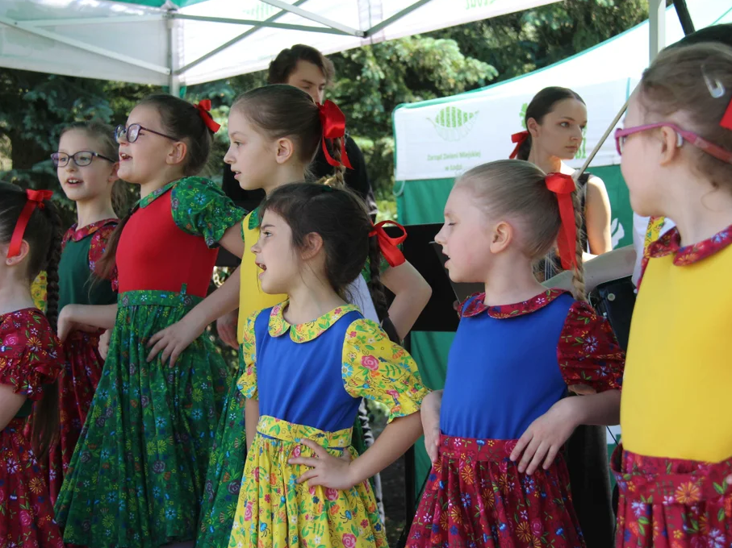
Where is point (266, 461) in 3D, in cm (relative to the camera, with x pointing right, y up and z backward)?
(-25, -47, -218)

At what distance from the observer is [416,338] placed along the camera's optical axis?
632 cm

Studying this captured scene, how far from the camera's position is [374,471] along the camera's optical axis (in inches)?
82.7

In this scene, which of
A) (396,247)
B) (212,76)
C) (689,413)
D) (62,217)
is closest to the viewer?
(689,413)

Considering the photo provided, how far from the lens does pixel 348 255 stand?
2340 mm

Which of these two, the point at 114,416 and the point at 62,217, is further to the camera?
the point at 62,217

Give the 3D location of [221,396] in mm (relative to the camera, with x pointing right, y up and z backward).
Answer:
(-484, -412, -2944)

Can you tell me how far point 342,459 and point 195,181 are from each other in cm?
118

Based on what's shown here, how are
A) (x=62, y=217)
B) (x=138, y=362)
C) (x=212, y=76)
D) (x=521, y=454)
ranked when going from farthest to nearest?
(x=62, y=217) → (x=212, y=76) → (x=138, y=362) → (x=521, y=454)

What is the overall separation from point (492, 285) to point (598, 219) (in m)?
1.60

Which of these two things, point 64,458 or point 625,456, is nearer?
point 625,456

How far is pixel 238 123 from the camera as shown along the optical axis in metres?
2.70

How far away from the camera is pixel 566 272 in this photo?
221 centimetres

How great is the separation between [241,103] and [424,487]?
132 cm

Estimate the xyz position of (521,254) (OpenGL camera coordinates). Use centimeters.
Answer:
(37, 5, -207)

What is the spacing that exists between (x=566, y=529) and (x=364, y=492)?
0.55m

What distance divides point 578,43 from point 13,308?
10.6 m

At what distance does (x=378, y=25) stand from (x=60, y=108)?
3.94 m

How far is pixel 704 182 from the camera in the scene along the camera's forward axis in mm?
1557

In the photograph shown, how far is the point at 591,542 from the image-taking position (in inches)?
96.0

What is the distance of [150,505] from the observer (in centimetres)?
276

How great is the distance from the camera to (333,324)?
2178mm

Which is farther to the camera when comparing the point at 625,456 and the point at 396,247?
the point at 396,247
